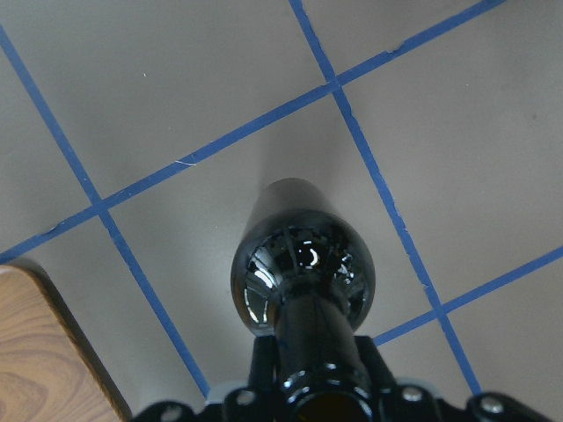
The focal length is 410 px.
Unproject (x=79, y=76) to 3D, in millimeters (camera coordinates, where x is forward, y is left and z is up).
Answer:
(360, 184, 117)

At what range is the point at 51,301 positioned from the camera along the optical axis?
38.7cm

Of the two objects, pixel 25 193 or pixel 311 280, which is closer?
pixel 311 280

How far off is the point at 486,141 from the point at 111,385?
17.00 inches

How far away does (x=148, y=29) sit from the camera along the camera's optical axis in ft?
1.167

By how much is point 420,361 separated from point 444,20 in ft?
1.063

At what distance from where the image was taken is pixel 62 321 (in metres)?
0.389

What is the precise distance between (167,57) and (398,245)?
0.273m

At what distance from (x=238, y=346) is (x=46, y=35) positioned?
0.335 meters

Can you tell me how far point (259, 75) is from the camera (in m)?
0.363

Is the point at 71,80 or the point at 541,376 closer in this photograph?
the point at 71,80

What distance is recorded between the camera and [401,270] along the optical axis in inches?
15.45

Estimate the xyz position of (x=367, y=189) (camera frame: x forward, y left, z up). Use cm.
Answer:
(38.0, -7.5, 1.8)

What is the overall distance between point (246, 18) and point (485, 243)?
30.4 cm

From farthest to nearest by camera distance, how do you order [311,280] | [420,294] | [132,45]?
[420,294] > [132,45] > [311,280]

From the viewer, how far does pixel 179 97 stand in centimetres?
36.5

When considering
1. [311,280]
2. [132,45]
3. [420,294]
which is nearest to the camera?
[311,280]

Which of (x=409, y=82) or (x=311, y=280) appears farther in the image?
(x=409, y=82)

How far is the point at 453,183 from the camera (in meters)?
0.381

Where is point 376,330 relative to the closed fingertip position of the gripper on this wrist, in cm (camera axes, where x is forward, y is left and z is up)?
(24.1, -7.8, -6.0)

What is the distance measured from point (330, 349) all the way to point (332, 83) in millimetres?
288

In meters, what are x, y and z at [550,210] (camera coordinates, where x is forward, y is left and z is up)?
(0.386, -0.252, -0.002)

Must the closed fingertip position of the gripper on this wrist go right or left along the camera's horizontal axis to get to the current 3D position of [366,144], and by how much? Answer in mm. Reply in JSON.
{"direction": "right", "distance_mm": 63}

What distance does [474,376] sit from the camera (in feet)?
1.345

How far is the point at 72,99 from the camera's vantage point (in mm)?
363

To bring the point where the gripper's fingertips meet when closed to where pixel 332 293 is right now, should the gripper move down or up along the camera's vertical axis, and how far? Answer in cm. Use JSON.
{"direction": "up", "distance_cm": 2.6}

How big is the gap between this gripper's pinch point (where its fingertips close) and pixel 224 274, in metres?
0.240
